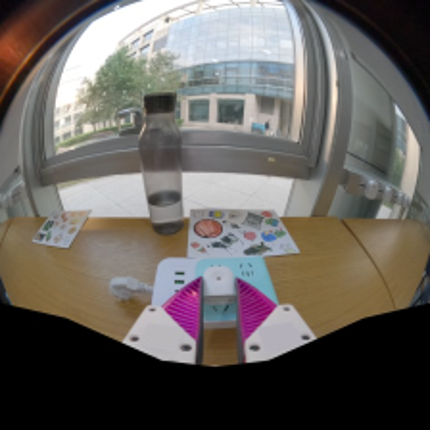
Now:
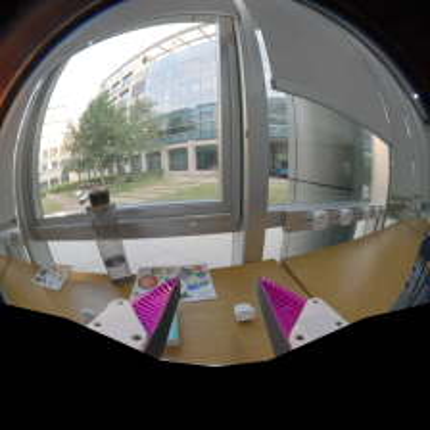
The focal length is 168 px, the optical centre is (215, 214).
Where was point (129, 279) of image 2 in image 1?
[181, 224]
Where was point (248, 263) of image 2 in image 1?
[316, 217]
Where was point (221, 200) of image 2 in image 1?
[298, 142]
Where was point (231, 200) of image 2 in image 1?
[309, 144]
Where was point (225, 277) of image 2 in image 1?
[300, 229]
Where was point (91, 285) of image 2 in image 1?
[119, 234]
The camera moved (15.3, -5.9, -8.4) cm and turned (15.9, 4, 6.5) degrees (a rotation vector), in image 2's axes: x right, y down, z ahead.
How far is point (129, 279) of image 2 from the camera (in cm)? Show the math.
Same point in image 1: (181, 224)
Lens distortion: too large to triangulate
Estimated depth ≈ 39.1 cm
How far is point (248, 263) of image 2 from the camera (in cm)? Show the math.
Same point in image 1: (316, 217)
Lens distortion: too large to triangulate
Estimated depth ≈ 48.8 cm
